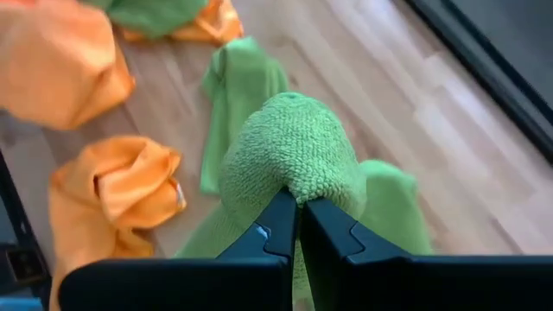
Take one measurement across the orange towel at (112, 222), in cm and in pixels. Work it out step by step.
Physical size ≈ 14.8 cm
Edges: (51, 223), (162, 222)
Size in pixels = sqrt((162 - 51)^2 + (223 - 222)^2) = 111 px
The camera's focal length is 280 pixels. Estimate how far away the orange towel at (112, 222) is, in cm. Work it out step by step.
Distance from the camera = focal length * physical size / size in pixels = 280 * 14.8 / 111 = 37.3 cm
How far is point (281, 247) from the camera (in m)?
0.062
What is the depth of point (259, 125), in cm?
12.1
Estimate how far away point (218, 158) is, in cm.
42.4
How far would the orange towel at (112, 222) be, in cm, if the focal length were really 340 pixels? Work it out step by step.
Distance from the camera = focal length * physical size / size in pixels = 340 * 14.8 / 111 = 45.3 cm
